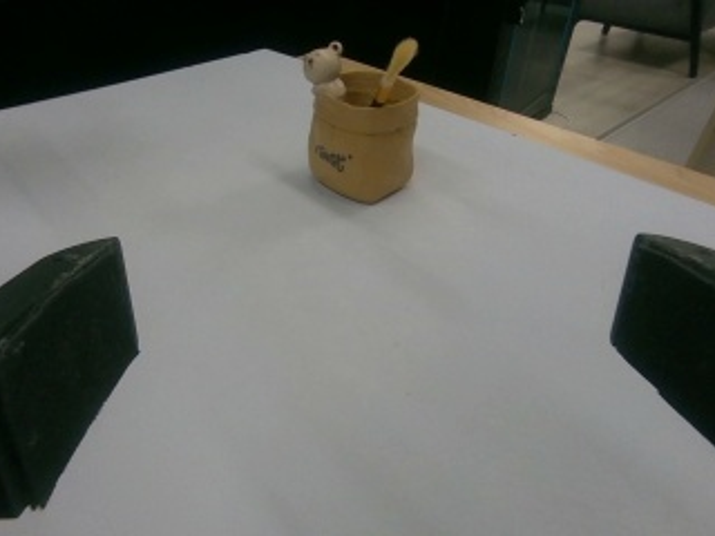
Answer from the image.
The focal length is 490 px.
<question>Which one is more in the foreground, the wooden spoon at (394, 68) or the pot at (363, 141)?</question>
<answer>the wooden spoon</answer>
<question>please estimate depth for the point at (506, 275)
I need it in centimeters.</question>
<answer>31.3cm</answer>
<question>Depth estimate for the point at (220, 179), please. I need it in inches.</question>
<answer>15.7in</answer>
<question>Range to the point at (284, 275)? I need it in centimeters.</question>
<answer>30.8cm</answer>
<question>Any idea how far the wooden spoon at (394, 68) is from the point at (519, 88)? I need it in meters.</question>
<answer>1.691m</answer>
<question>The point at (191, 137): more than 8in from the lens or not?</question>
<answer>yep</answer>
